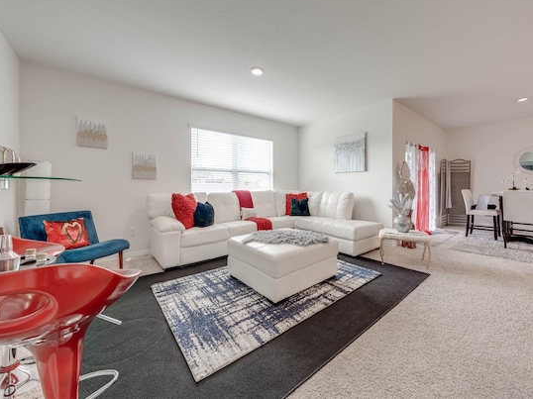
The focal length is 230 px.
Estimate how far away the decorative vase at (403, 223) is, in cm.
308.0
